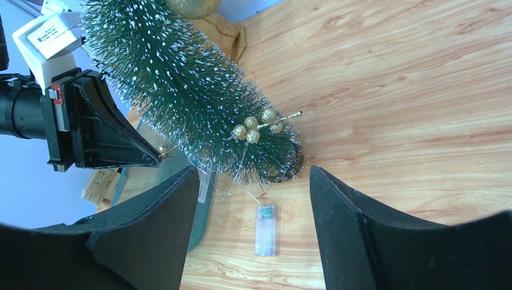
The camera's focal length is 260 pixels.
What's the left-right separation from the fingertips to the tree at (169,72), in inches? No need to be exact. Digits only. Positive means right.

-2

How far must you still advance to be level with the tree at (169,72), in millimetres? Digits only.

85

